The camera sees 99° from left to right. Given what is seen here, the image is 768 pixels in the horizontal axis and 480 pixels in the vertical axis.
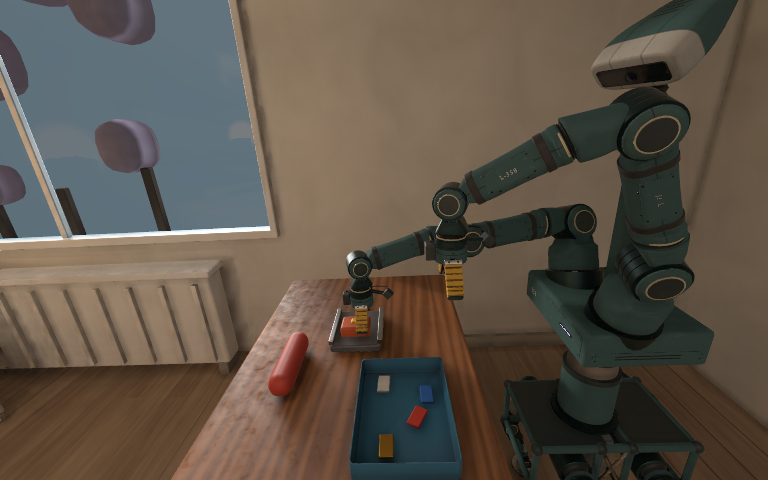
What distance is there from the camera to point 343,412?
815 mm

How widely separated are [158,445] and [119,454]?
17.1 cm

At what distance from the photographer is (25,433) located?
1753 millimetres

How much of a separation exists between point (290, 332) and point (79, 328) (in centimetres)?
171.5

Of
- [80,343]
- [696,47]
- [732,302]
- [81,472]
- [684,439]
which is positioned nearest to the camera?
[696,47]

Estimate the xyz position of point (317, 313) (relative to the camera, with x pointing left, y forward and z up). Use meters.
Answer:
(0.250, 1.247, -0.276)

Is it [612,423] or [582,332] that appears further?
[612,423]

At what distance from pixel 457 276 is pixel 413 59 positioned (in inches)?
54.30

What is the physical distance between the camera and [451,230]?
675 mm

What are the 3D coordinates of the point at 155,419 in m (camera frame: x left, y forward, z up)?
(1.234, 1.791, -0.969)

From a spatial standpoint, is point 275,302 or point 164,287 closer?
point 164,287

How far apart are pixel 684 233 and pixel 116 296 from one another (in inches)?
98.46

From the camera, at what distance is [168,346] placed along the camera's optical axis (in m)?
2.03

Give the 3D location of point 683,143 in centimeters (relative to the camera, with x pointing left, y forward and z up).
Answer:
(-159.1, 176.2, 51.3)

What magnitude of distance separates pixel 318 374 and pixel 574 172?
1.70 meters

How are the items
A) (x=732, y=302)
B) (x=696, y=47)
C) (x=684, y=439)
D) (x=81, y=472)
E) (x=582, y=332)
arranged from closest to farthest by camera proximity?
1. (x=696, y=47)
2. (x=582, y=332)
3. (x=684, y=439)
4. (x=81, y=472)
5. (x=732, y=302)

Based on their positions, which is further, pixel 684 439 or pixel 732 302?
pixel 732 302

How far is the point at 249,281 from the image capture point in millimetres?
2110

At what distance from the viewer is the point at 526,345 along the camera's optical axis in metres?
2.19

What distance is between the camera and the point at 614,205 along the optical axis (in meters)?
1.88

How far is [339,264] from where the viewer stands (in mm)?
2053

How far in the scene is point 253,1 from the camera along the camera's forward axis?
5.221 ft

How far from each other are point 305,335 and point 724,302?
6.971 ft
